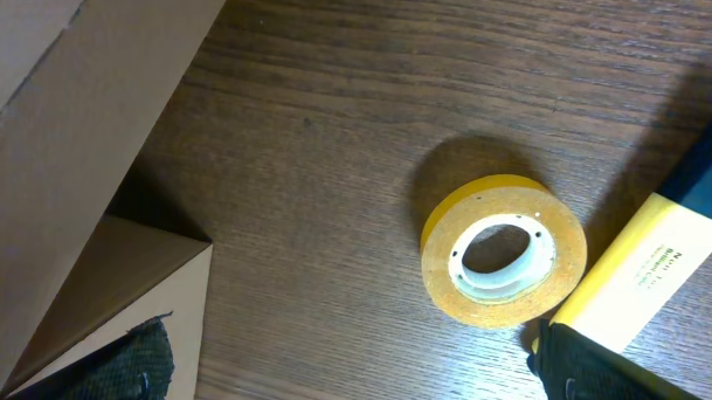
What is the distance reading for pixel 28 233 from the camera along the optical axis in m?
0.08

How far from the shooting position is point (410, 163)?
14.8 centimetres

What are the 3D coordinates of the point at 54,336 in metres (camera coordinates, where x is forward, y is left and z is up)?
(0.099, 0.080, -0.036)

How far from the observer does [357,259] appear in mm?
163

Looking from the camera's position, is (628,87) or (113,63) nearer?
(113,63)

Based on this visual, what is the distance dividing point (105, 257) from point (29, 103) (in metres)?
0.09

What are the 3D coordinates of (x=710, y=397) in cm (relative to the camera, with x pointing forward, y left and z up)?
(15.6, -14.8, -8.2)

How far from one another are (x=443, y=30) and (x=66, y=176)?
0.393 ft

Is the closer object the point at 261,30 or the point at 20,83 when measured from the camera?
the point at 20,83

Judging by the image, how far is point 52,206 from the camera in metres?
0.08

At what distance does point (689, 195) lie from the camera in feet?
0.39

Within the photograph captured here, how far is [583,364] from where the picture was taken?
76 millimetres

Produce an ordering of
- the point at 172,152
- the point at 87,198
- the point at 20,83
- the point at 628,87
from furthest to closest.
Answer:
the point at 172,152 > the point at 628,87 > the point at 87,198 > the point at 20,83

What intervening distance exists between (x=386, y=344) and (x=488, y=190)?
88 mm

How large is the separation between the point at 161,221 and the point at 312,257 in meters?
0.07

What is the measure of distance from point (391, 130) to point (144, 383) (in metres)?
0.11

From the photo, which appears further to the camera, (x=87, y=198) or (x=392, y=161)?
(x=392, y=161)

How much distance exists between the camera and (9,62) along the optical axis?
64 millimetres

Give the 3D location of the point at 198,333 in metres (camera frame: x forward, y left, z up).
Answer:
(0.182, 0.076, -0.065)

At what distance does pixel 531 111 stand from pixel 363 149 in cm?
6.3

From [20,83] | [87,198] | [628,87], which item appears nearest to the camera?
[20,83]

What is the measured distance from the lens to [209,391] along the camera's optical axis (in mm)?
197

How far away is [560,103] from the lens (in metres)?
0.13
